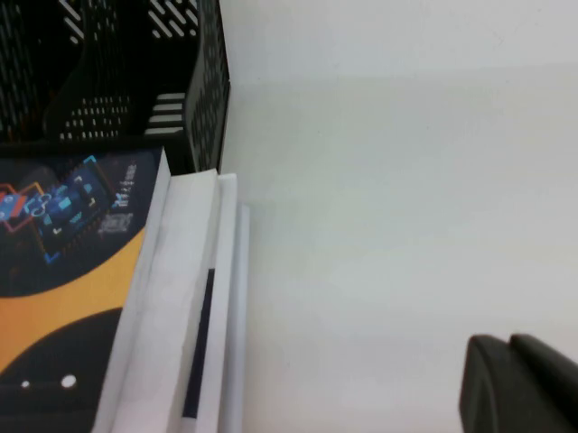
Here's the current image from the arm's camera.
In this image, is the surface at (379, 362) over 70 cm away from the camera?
No.
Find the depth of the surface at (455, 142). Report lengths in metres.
The surface at (455, 142) sits about 0.478 m away.
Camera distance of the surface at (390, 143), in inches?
Somewhere near 18.9 in.
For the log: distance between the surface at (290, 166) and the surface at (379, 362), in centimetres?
I'd say 20.7 cm.
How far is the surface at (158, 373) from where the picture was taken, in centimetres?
About 21.4 cm from the camera.
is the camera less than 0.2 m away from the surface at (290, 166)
No.
